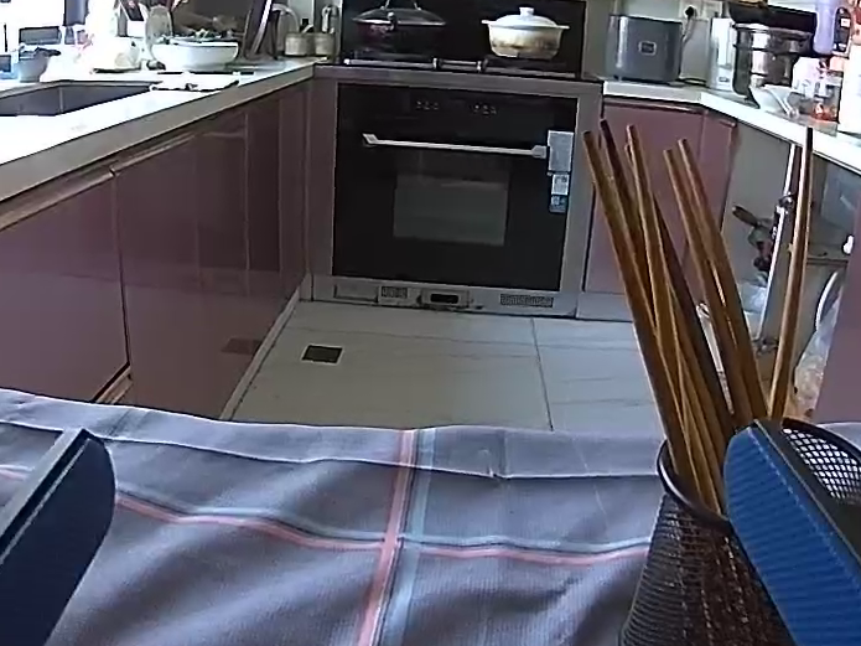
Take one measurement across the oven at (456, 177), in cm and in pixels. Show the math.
Real size ≈ 78.3 cm
Edges: (447, 308), (464, 73)
Size in pixels = √((464 - 447)² + (308 - 73)²) = 236 px
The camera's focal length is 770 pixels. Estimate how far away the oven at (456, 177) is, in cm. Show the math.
Depth = focal length × real size / size in pixels = 770 × 78.3 / 236 = 255.5 cm
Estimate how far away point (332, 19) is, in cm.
278.2
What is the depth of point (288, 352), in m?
2.176
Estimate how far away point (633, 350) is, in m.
2.305
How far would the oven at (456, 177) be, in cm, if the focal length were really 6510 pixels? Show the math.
Depth = focal length × real size / size in pixels = 6510 × 78.3 / 236 = 2159.9 cm
